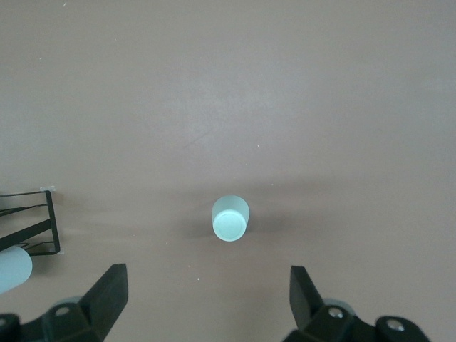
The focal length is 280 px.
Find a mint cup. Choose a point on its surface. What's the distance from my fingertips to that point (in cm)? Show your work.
Where the fingertips would meet: at (211, 272), depth ~ 16.4 cm
Mint cup: at (230, 209), depth ~ 47.2 cm
Forward = object depth - fingertip depth = 47.2 - 16.4 = 30.8 cm
Right of the fingertips ~ 1.2 cm
Down from the fingertips ~ 0.5 cm
Straight-line distance = sqrt(forward**2 + right**2 + down**2) = sqrt(30.8**2 + 1.2**2 + 0.5**2) = 30.8 cm
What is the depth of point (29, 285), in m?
0.580
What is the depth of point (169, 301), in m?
0.579
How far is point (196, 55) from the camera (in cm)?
52.0
